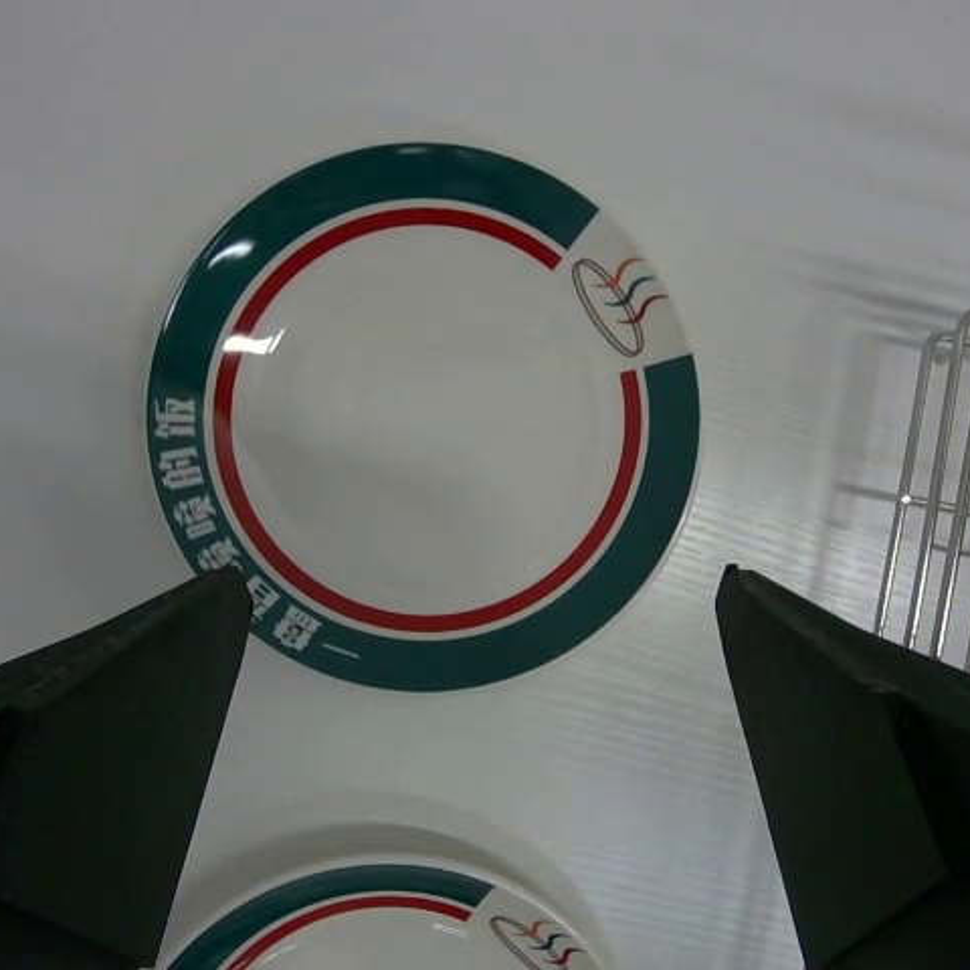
**What lateral offset do the fingertips have to make up to be aligned with the plate @ column 423, row 399 in cm? No need to be exact.**
3 to the left

